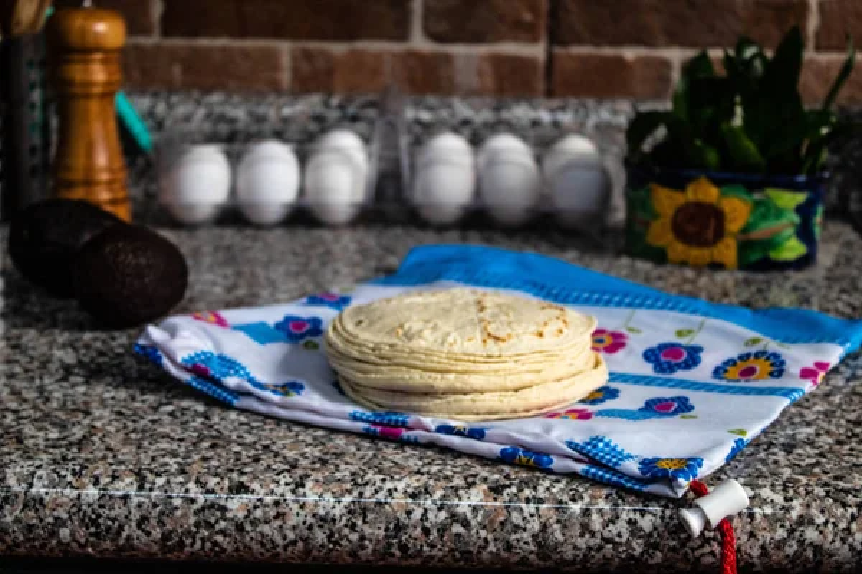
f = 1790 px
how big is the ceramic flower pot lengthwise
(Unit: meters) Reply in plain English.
Physically, the ceramic flower pot is about 0.13 metres in length.
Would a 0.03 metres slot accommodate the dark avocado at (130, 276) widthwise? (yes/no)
No.
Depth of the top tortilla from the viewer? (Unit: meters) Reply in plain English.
The top tortilla has a depth from the camera of 0.94 metres.
